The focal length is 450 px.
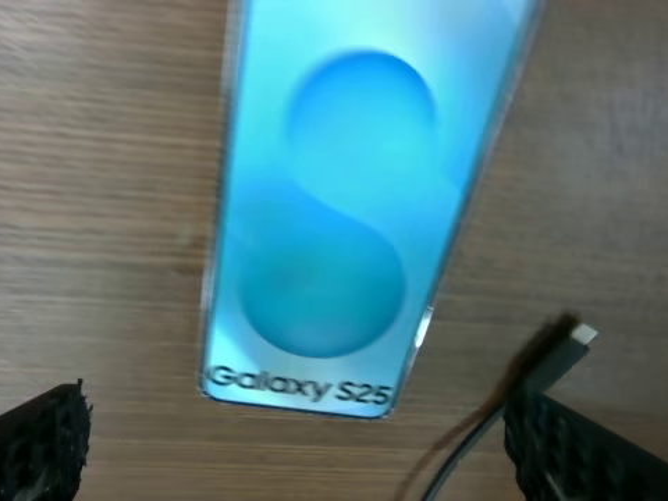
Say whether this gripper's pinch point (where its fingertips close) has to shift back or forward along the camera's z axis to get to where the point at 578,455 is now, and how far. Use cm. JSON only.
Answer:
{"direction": "back", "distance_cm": 1.8}

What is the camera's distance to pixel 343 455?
0.185m

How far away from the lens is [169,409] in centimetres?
16.5

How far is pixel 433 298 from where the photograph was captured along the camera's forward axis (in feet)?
0.508

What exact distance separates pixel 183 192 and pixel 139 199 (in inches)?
0.51

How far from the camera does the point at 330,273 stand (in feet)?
0.446

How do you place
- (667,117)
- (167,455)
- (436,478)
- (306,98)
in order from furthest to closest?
(436,478), (167,455), (667,117), (306,98)

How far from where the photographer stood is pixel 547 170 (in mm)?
140

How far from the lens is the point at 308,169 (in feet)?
0.399

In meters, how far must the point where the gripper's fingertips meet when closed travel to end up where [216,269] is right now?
0.056

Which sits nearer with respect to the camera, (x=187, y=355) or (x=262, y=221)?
(x=262, y=221)

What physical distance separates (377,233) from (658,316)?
0.116 metres

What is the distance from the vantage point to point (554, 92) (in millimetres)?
129

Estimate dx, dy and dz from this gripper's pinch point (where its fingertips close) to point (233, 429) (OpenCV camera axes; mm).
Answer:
(-32, 35, 78)

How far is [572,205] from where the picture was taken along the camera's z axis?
146 millimetres

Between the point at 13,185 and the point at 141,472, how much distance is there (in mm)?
123

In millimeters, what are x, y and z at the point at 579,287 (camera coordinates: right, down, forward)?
(84, 13, 160)

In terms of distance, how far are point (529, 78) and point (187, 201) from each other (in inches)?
4.03

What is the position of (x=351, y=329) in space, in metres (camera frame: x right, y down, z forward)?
(0.005, 0.025, 0.145)

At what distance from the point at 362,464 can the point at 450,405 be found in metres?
0.045

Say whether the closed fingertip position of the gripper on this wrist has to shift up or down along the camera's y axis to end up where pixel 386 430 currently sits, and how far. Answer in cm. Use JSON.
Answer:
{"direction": "down", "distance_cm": 3.8}

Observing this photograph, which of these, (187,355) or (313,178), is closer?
(313,178)

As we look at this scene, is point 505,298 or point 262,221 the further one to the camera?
point 505,298

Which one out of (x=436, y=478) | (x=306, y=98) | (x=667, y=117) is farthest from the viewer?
(x=436, y=478)

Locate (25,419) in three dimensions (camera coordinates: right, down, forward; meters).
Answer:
(-0.052, 0.029, 0.073)

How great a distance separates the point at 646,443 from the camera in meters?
0.201

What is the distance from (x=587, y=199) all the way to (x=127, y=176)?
0.140 metres
